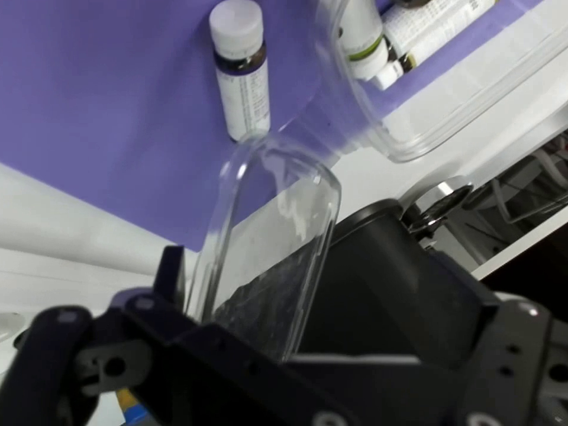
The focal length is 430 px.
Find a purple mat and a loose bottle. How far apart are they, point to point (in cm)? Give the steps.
Purple mat: pixel (91, 118), depth ≈ 20.3 cm
Loose bottle: pixel (244, 88), depth ≈ 20.4 cm
Difference across the image ≈ 7.3 cm
Depth difference = 20.4 - 20.3 = 0.1 cm
Distance = √(difference across the image² + depth difference²) = √(7.3² + 0.1²) = 7.3 cm
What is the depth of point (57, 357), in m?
0.094
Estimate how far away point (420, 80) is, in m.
0.321
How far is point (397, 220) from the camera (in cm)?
51.8
